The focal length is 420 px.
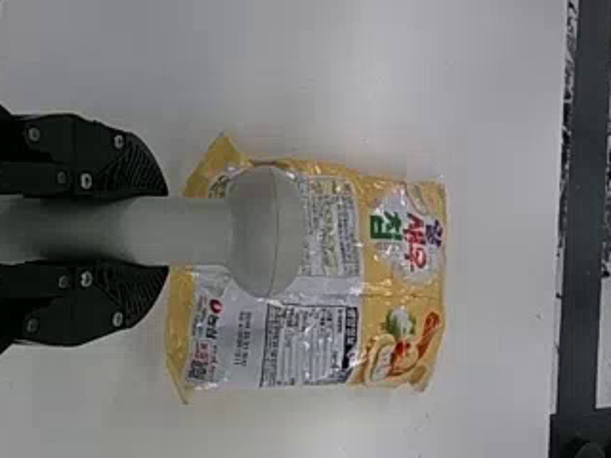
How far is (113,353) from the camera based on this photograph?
0.271 m

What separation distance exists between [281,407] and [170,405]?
0.089 m

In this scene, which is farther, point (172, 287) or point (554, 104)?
point (554, 104)

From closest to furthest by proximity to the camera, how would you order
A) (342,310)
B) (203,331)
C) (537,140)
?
(203,331), (342,310), (537,140)

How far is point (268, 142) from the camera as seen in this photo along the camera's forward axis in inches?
13.07

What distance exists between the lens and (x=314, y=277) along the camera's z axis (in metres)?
0.276

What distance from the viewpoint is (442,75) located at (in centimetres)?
43.3

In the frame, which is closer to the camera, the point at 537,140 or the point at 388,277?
the point at 388,277

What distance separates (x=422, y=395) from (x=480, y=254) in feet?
0.533

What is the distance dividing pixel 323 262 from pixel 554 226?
389 mm

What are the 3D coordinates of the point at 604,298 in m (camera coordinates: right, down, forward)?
(1.443, 0.338, 2.013)

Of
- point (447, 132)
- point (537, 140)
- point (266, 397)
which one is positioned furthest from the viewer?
point (537, 140)

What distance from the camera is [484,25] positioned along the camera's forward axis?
1.534ft

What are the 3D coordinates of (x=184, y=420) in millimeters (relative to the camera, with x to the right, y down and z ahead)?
(-87, 137, 293)

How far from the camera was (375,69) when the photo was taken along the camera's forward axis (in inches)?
15.32

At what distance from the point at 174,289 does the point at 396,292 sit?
0.160 metres

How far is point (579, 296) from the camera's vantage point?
1908 millimetres

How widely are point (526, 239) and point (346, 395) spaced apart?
29.4 centimetres

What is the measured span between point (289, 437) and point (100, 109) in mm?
284

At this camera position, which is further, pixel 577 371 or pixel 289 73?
pixel 577 371

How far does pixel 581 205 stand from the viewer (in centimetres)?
193.2

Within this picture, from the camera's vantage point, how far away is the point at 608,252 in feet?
6.681

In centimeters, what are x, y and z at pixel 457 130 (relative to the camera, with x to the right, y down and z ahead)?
(16.1, -10.5, 44.2)
